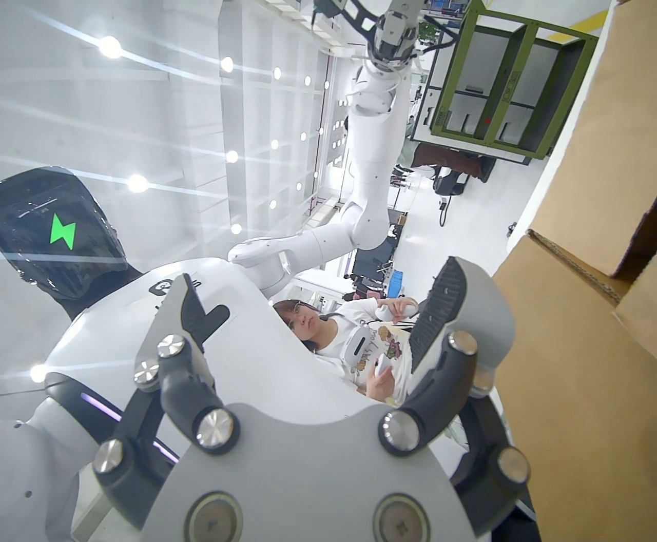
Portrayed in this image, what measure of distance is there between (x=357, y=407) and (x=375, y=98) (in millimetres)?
505

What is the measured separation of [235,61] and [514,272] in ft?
19.252

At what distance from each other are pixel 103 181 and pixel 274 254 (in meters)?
4.302

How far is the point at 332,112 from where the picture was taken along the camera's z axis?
6485mm

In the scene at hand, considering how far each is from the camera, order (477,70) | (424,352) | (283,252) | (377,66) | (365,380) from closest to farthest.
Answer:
1. (424,352)
2. (377,66)
3. (283,252)
4. (365,380)
5. (477,70)

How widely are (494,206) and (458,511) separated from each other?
246.8 centimetres

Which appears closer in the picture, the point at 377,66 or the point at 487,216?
the point at 377,66

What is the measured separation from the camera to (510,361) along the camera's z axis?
0.216 m

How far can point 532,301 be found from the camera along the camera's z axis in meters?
0.221

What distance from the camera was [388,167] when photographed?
0.491 m

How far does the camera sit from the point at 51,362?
26.8 cm

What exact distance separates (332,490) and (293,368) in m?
0.324

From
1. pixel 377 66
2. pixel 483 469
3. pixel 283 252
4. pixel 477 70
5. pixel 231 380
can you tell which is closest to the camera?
pixel 483 469

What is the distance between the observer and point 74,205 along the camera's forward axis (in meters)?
0.379

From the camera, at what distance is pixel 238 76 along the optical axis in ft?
14.793

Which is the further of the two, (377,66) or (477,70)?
(477,70)

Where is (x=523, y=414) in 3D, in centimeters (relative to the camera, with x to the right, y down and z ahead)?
(16.3, 12.2, 17.9)

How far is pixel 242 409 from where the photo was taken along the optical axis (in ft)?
0.194

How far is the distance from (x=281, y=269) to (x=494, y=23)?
6.242 ft

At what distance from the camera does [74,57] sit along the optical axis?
2.575 metres

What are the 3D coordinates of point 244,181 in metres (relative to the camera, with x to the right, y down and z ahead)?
(-1.670, -1.783, 5.488)

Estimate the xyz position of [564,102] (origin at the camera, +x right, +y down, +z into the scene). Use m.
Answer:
(1.357, -0.871, 1.183)
